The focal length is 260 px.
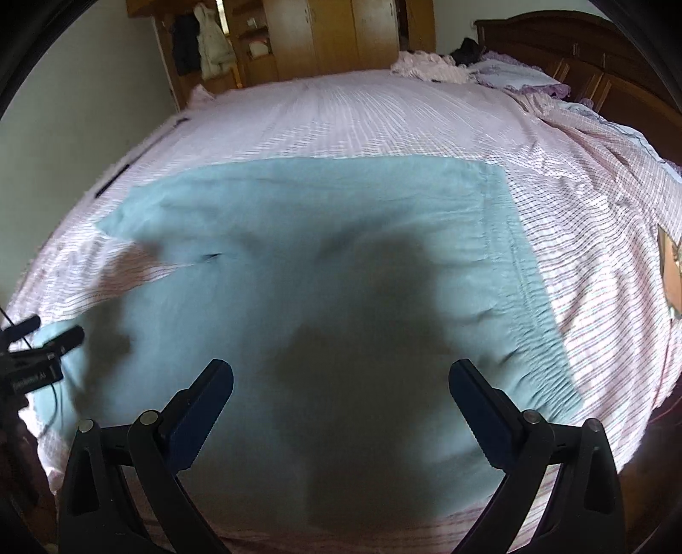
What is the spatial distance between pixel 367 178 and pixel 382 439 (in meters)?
0.257

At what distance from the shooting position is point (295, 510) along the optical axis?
0.370 feet

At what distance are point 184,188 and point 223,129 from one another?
323 mm

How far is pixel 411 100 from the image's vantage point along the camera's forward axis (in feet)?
1.736

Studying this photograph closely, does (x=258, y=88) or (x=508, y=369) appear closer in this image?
(x=508, y=369)

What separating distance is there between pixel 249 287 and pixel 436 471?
0.184m

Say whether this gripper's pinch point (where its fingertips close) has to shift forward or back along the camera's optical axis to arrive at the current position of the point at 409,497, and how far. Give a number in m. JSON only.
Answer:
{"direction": "back", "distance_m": 0.022}

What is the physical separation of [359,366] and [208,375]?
0.098m

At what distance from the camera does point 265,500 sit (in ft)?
0.379

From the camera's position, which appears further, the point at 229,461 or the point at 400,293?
the point at 400,293

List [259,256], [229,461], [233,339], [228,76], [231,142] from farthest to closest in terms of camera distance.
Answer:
1. [228,76]
2. [231,142]
3. [259,256]
4. [233,339]
5. [229,461]

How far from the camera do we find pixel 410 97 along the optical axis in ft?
1.837

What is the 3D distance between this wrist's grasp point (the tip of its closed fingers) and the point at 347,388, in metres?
0.035

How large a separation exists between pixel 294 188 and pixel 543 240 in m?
0.275

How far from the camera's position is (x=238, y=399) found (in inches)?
6.01

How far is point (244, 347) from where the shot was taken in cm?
17.3

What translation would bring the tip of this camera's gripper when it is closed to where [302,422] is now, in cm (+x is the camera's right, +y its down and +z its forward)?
(-2.5, 4.5, 1.4)

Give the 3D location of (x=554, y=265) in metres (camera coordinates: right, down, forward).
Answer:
(0.194, -0.020, 0.181)

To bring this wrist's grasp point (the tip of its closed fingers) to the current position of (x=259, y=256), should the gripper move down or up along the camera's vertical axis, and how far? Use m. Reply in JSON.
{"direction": "up", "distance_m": 0.063}

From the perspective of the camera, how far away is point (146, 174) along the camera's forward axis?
0.437 m

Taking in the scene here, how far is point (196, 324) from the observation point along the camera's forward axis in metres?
0.183

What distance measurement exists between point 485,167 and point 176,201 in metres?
0.433

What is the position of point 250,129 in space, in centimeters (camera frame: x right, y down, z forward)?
(-20.4, -35.3, 48.6)

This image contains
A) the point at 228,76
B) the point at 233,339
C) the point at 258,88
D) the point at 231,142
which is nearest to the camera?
the point at 233,339

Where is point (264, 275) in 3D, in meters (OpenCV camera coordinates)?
(-0.063, -0.010, 0.205)

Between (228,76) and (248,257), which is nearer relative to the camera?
(248,257)

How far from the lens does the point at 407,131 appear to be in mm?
375
